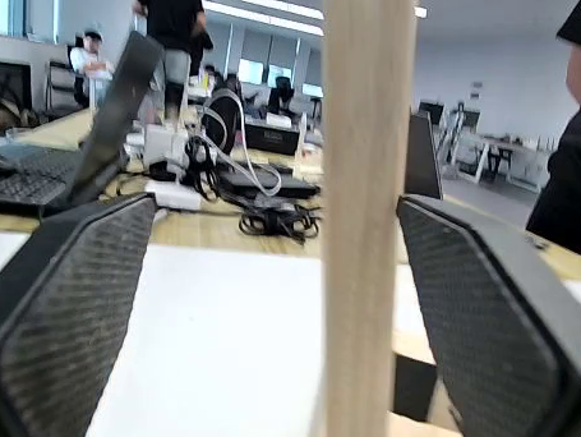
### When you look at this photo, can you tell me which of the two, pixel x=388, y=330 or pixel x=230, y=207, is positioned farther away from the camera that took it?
Pixel x=230, y=207, I'd say.

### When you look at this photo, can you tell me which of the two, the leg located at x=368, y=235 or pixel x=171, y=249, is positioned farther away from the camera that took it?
Pixel x=171, y=249, I'd say.

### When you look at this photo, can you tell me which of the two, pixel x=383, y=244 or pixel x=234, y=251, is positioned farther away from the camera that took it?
Pixel x=234, y=251, I'd say.

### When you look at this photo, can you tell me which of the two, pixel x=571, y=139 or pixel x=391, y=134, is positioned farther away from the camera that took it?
Pixel x=571, y=139, I'd say.

